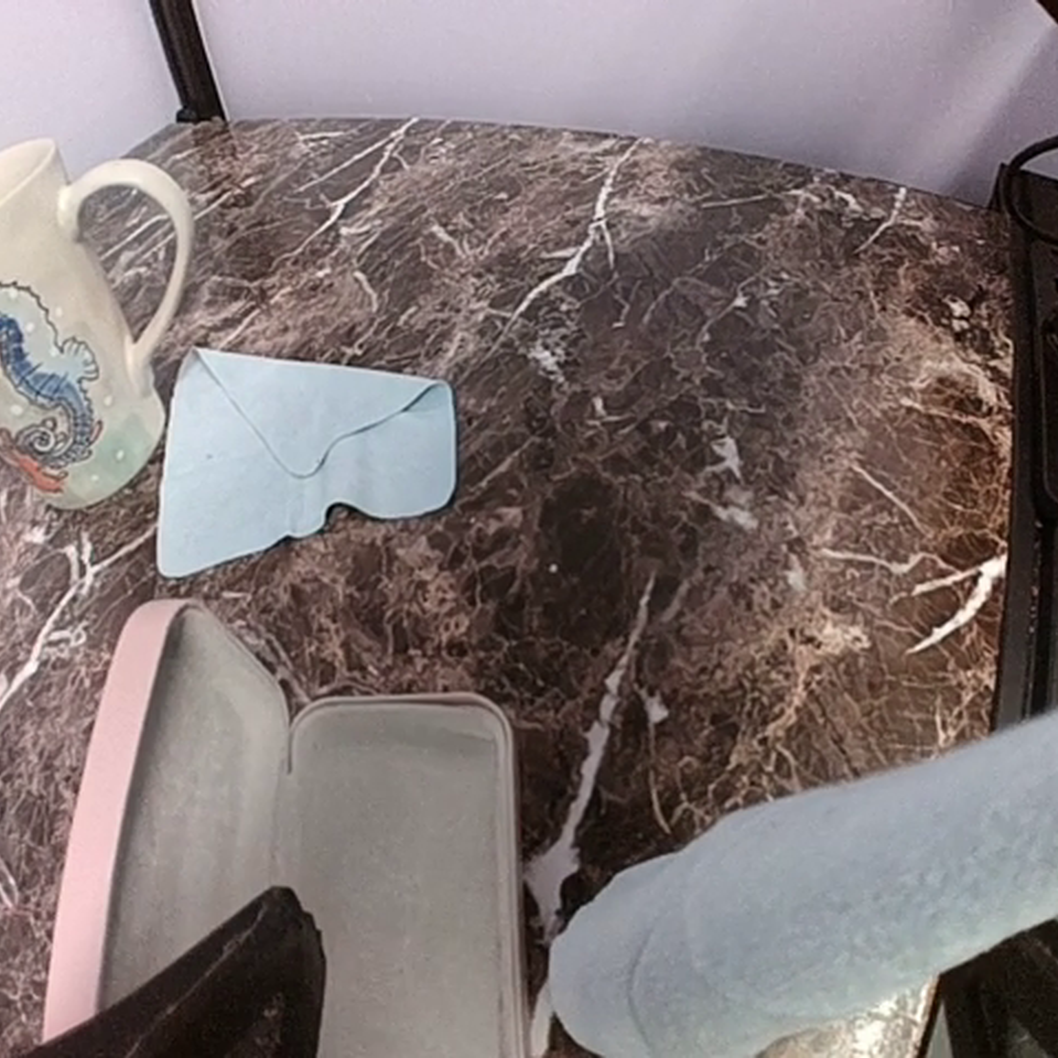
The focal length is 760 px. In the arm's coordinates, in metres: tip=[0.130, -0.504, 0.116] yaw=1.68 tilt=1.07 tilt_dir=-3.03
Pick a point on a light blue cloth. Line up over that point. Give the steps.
Light blue cloth: at (276, 441)
Spot straight below the gripper: (632, 980)
Gap right in the picture ≈ -0.142 m
Gap up in the picture ≈ 0.193 m
Picture right, in the arm's axes = (cos(yaw), sin(yaw)) = (cos(1.68), sin(1.68)) = (-0.109, 0.994)
Picture up, in the arm's axes = (-sin(yaw), cos(yaw)) = (-0.994, -0.109)
Move = gap right · picture right + gap up · picture up = -0.142 · (-0.109, 0.994) + 0.193 · (-0.994, -0.109) = (-0.176, -0.162) m
Goal = tip + move = (0.130, -0.504) + (-0.176, -0.162) = (-0.046, -0.666) m
Length of the move = √((-0.176)² + (-0.162)²) = 0.239 m
Lined up already (within 0.02 m)? 0.239 ≥ 0.02, so no
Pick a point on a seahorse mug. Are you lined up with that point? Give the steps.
Seahorse mug: at (31, 342)
Spot straight below the gripper: (632, 980)
Gap right in the picture ≈ -0.212 m
Gap up in the picture ≈ 0.171 m
Picture right, in the arm's axes = (cos(yaw), sin(yaw)) = (cos(1.68), sin(1.68)) = (-0.109, 0.994)
Picture up, in the arm's axes = (-sin(yaw), cos(yaw)) = (-0.994, -0.109)
Move = gap right · picture right + gap up · picture up = -0.212 · (-0.109, 0.994) + 0.171 · (-0.994, -0.109) = (-0.147, -0.229) m
Goal = tip + move = (0.130, -0.504) + (-0.147, -0.229) = (-0.017, -0.733) m
Length of the move = √((-0.147)² + (-0.229)²) = 0.272 m
Lined up (within 0.02 m)? 0.272 ≥ 0.02, so no
